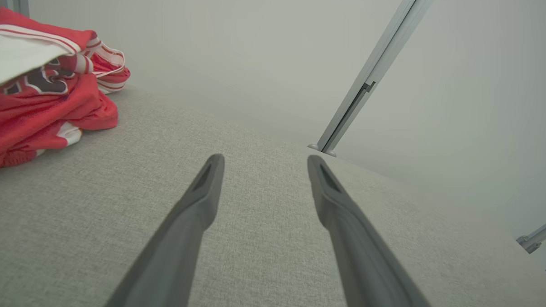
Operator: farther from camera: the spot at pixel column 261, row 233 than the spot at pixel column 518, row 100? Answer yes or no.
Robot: no
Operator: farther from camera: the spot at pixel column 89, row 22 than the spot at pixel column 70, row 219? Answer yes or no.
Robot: yes
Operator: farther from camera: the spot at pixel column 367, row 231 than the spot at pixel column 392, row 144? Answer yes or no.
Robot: no
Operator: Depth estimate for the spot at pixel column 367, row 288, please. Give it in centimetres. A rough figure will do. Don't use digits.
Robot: six centimetres
